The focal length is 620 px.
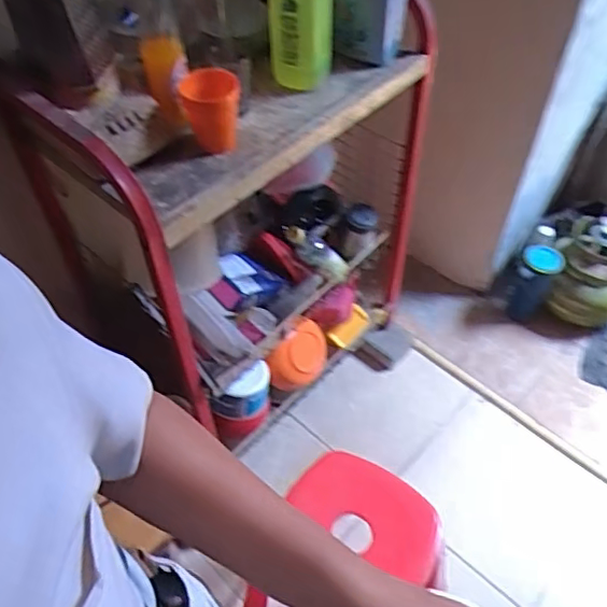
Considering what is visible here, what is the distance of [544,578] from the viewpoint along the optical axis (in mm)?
1437

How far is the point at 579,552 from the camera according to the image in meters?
1.460

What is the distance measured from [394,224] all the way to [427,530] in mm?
777

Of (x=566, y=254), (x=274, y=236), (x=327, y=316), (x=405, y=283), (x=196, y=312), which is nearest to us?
(x=196, y=312)

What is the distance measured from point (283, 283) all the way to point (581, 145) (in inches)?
39.52

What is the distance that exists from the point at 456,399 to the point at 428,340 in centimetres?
20.2

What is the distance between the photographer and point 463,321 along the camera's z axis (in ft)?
6.290

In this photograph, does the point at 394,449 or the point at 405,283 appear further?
the point at 405,283

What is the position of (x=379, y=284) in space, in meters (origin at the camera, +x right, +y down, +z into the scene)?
(0.206, -0.051, 1.684)

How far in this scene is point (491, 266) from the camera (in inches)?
74.18

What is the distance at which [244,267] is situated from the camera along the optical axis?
4.476 feet

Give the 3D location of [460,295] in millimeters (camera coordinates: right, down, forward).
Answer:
(496, -26, 1963)

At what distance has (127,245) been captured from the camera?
110.3 cm

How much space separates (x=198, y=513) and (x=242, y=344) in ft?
2.628

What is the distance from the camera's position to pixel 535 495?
1556 millimetres

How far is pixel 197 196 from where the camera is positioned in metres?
0.919

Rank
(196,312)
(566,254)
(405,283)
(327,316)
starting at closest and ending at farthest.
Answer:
(196,312) → (327,316) → (566,254) → (405,283)

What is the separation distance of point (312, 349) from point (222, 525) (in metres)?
1.075

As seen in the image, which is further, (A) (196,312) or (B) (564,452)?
(B) (564,452)

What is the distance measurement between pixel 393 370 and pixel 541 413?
1.360 feet

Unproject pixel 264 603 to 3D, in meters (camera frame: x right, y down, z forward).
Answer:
(-0.086, 0.654, 1.352)

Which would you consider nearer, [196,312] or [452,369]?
[196,312]

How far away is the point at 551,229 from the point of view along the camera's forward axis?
5.745ft
